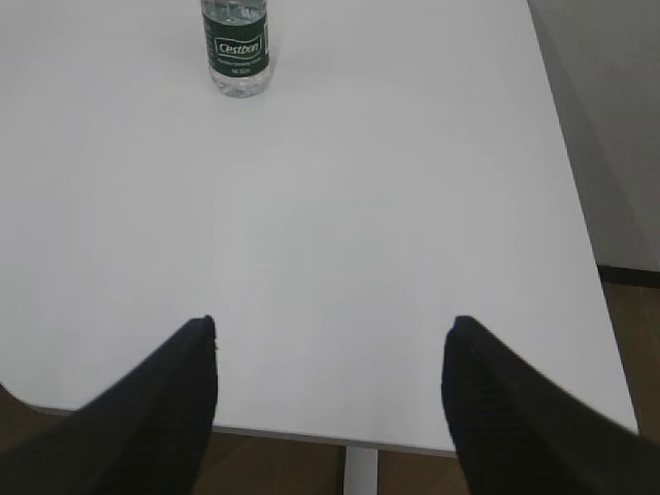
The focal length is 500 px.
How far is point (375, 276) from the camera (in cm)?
39.2
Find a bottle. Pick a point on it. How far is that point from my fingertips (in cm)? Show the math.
Where the fingertips would meet: at (327, 335), depth ≈ 12.1 cm
Bottle: at (234, 23), depth ≈ 43.1 cm
Ahead = object depth - fingertip depth = 43.1 - 12.1 = 31.0 cm
Right of the fingertips ≈ -8.2 cm
Down from the fingertips ≈ -20.0 cm
Total distance = sqrt(ahead^2 + right^2 + down^2) = sqrt(31.0^2 + (-8.2)^2 + (-20.0)^2) = 37.8 cm
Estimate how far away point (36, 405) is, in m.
0.320
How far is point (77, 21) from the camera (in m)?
0.544
